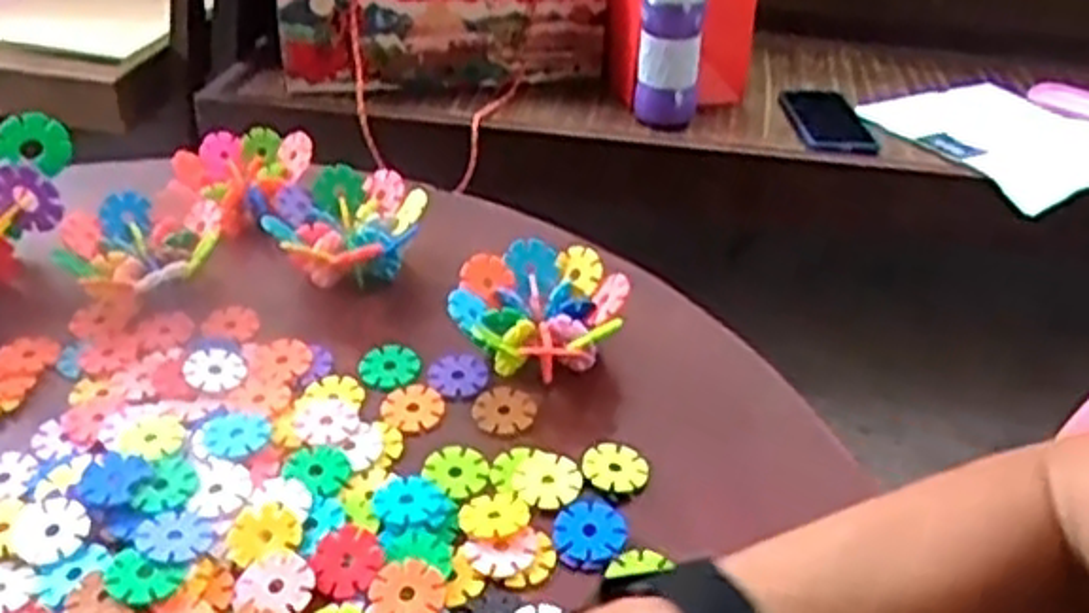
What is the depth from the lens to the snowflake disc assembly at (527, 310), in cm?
56.9
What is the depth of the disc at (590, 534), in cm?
47.9
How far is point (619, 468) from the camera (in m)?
0.51
